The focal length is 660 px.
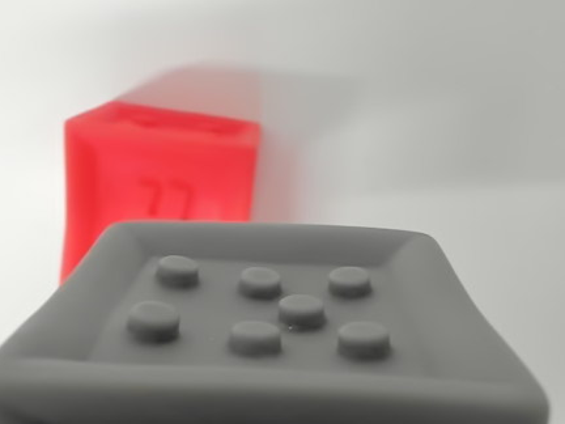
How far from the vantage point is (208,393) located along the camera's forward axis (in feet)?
0.220

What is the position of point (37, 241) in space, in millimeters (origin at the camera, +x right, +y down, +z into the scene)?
(-92, 11, 250)

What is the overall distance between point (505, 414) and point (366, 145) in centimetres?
17.9

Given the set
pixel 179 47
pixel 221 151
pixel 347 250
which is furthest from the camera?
pixel 179 47

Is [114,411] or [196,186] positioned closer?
[114,411]

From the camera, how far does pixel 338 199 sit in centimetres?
24.6

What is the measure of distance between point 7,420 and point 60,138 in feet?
0.615

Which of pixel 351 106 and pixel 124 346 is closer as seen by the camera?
pixel 124 346

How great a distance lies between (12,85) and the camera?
0.236 metres

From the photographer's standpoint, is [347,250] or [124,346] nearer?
[124,346]

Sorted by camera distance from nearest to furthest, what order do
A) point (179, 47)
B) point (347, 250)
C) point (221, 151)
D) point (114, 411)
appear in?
point (114, 411), point (347, 250), point (221, 151), point (179, 47)

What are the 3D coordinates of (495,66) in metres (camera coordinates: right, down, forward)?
(0.074, -0.051, 0.235)

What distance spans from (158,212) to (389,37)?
0.334 feet

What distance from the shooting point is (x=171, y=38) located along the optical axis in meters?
0.232

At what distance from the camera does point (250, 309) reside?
85 millimetres

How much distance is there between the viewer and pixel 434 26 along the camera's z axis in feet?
0.761

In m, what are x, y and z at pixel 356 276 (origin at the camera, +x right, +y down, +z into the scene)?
(0.010, 0.009, 0.092)

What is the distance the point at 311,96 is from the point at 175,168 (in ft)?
0.219

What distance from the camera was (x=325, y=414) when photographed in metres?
0.067

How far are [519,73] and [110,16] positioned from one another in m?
0.143

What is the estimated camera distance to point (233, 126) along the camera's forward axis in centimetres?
22.8

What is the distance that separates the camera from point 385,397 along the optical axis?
68mm

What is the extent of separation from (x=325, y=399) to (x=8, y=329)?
0.730 feet
